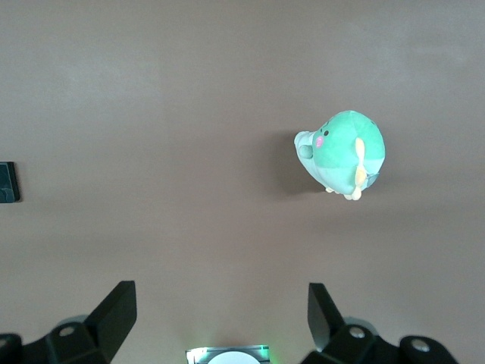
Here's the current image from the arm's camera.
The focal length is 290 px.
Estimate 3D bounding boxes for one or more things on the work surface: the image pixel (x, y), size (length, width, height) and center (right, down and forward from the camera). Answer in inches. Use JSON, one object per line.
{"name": "teal plush toy", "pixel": [346, 155], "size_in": [4.5, 4.0, 7.3], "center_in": [6.0, -2.2, 19.4]}

